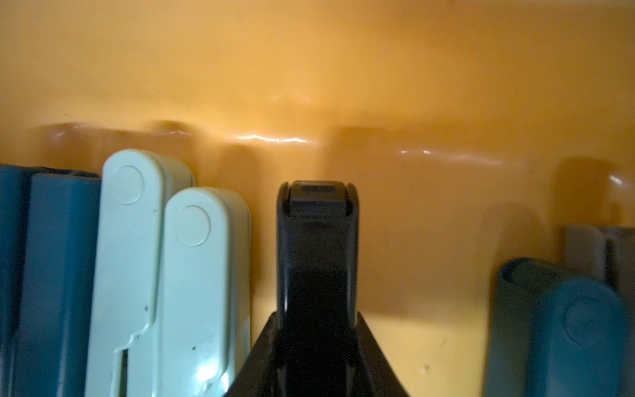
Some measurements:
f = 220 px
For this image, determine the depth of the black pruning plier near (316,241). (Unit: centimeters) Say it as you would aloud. seven centimetres
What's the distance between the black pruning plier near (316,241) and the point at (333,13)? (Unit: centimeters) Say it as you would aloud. ten centimetres
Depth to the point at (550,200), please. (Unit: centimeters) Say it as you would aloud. eleven centimetres
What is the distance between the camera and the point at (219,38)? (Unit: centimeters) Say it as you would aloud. eleven centimetres
